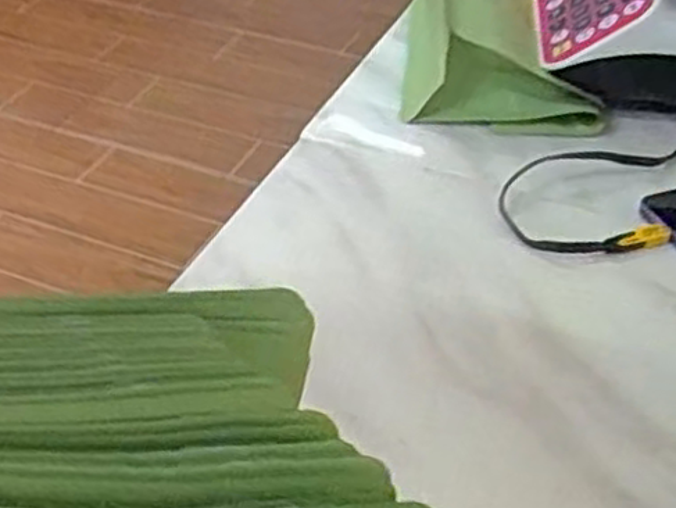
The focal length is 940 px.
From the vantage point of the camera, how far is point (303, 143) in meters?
0.688

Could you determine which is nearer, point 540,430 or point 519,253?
point 540,430

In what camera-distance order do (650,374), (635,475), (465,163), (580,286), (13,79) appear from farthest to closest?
(13,79) > (465,163) > (580,286) > (650,374) > (635,475)

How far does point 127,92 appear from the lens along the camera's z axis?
2.222 m

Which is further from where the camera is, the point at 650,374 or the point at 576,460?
the point at 650,374

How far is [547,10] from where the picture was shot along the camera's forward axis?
0.755m

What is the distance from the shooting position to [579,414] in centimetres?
49.1

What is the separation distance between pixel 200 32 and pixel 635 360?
2.027 meters

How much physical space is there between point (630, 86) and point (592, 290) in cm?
20.4

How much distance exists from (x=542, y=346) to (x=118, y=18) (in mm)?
2081

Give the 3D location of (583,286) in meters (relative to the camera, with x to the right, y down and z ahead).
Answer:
(0.146, 0.020, 0.571)

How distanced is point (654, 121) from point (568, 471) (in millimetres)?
347

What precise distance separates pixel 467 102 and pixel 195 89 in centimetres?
156.2

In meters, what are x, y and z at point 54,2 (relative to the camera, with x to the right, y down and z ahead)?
(-0.731, -0.647, 2.443)

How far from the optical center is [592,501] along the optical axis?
451 millimetres

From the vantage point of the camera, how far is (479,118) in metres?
0.717

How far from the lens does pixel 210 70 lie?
224.1 cm

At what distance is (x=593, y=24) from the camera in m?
0.699

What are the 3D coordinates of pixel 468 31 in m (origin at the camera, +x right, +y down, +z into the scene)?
(0.091, -0.156, 0.683)

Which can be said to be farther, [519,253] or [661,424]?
[519,253]

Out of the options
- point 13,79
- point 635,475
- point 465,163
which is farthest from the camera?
point 13,79

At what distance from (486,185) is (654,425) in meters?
0.213

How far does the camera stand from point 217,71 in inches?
88.59
